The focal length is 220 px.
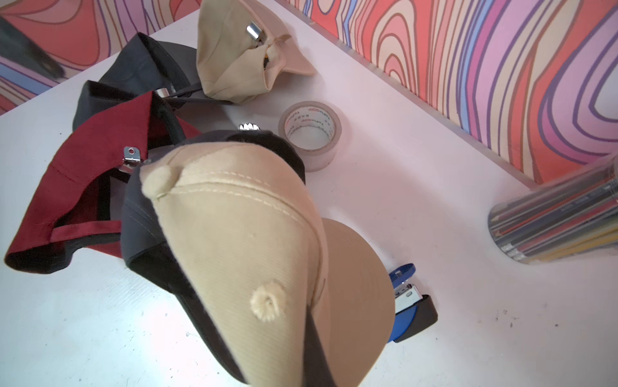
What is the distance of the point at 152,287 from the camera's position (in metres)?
0.297

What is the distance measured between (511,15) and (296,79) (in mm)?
323

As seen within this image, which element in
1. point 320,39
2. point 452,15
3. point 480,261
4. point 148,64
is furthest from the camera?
point 320,39

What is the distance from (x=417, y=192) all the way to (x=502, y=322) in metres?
0.183

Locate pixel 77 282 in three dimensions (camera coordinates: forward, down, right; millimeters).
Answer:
(302, 117, -310)

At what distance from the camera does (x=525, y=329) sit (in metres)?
0.271

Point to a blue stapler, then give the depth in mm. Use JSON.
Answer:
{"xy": [408, 302], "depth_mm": 263}

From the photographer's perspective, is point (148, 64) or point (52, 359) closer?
point (52, 359)

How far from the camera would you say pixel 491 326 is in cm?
27.3

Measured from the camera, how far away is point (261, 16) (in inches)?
15.67

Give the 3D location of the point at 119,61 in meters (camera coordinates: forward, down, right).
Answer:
(0.373, -0.212, -0.308)

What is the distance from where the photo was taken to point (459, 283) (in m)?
0.293

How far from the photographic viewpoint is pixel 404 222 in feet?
1.069

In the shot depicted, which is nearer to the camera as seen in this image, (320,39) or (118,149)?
(118,149)

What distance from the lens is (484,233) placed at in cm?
31.7

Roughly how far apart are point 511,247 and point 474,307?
92 millimetres

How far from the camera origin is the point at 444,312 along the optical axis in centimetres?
28.0

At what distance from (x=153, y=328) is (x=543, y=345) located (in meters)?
0.488
